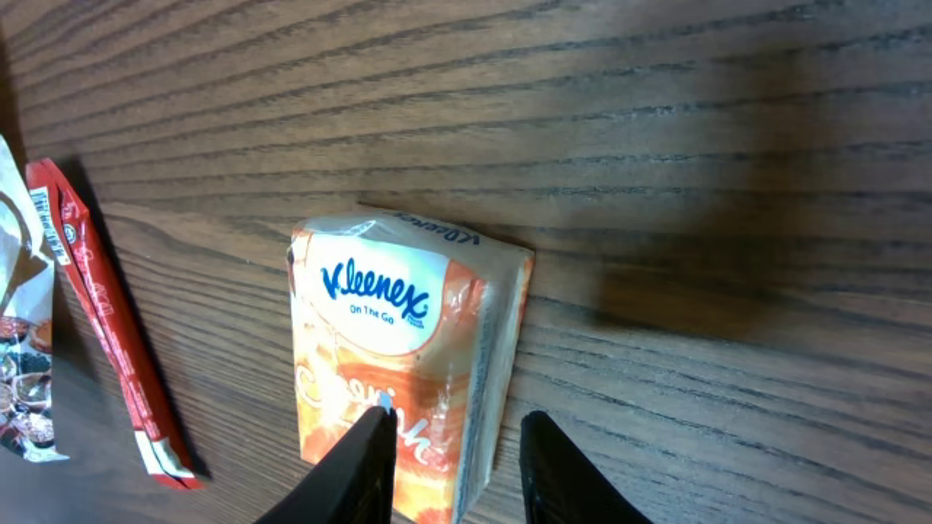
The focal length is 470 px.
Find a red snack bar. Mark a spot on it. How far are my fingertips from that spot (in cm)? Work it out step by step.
Where the fingertips would meet: pixel (460, 433), depth ≈ 9.5 cm
Red snack bar: pixel (85, 264), depth ≈ 18.8 cm
Forward = object depth − fingertip depth = 18.8 − 9.5 = 9.3 cm
Right of the fingertips ≈ -15.1 cm
Down from the fingertips ≈ -3.3 cm
Distance = √(forward² + right² + down²) = √(9.3² + (-15.1)² + (-3.3)²) = 18.0 cm
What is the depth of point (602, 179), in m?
0.099
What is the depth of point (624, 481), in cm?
12.1
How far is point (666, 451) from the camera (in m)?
0.113
